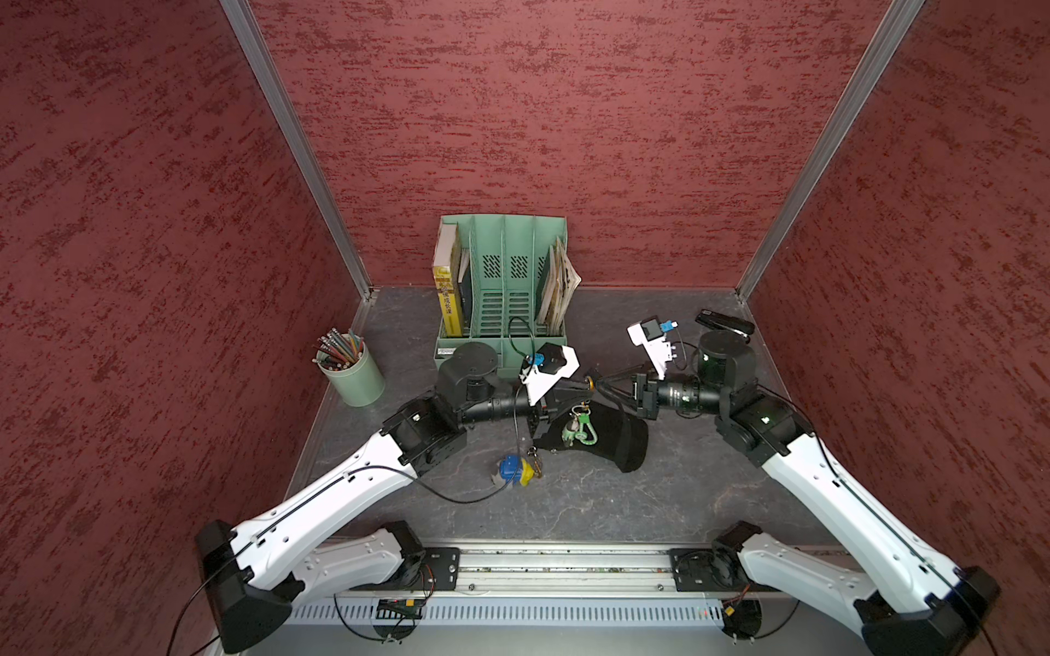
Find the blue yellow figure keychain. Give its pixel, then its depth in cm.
(516, 472), 82.6 cm
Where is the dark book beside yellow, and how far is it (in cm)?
(464, 281), 99.8 cm
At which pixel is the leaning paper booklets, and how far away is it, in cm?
(563, 279), 95.3 cm
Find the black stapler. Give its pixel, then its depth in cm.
(740, 330), 108.8 cm
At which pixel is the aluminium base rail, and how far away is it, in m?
(499, 581), 0.749 m
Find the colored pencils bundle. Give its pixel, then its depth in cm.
(335, 351), 91.0 cm
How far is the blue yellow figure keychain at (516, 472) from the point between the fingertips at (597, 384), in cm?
30.8
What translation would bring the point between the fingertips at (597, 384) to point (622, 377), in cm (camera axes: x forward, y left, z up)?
-3.2, -3.4, 1.6
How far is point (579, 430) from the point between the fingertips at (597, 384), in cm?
8.6
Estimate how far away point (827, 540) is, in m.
0.799
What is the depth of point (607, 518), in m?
0.820
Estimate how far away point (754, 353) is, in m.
0.510
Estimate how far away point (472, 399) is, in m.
0.500
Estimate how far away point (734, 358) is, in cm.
50.3
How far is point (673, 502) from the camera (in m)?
0.844
